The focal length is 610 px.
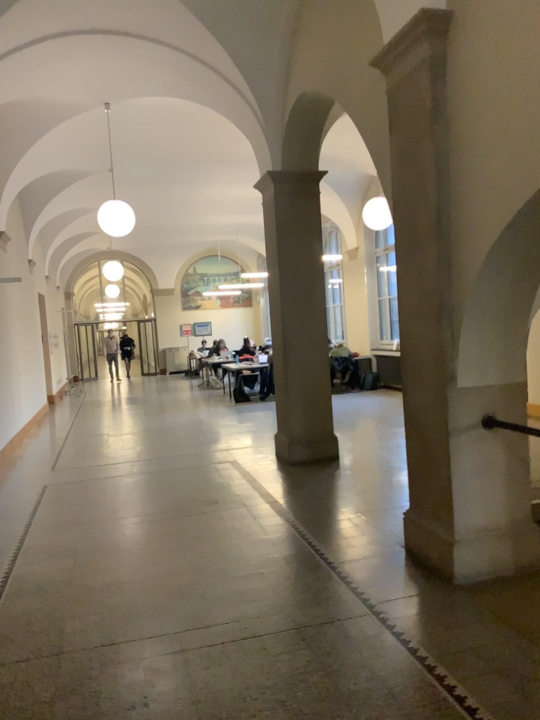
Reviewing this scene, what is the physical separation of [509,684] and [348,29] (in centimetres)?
438

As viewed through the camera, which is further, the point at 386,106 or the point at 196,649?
the point at 386,106

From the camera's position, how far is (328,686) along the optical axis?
2.68 meters

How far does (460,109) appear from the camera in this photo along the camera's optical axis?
3.37 metres

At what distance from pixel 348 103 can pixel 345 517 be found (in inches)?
128

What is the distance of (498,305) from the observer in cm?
349

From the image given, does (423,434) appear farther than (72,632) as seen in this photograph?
Yes

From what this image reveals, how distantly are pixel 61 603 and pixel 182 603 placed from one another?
730 mm

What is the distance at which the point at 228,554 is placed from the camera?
4.25 metres

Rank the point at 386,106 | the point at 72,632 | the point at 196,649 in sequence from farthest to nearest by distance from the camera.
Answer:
the point at 386,106 > the point at 72,632 > the point at 196,649

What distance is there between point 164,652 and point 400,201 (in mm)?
2943

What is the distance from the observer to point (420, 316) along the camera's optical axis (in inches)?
152

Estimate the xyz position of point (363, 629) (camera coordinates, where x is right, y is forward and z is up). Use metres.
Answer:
(0.47, 3.13, -1.37)

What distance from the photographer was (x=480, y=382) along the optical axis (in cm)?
364

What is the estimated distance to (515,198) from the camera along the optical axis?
3007 millimetres

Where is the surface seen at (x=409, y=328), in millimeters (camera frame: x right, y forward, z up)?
(923, 4049, 213)

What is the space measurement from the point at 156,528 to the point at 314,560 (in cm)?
143

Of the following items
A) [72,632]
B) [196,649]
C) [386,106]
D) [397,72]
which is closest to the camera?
[196,649]

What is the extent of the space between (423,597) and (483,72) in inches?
112

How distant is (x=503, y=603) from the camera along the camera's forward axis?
3328 mm

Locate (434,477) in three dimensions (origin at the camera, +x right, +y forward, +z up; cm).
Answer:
(101, 375, -72)

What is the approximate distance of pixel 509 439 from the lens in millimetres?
3721

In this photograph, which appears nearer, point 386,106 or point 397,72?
point 397,72
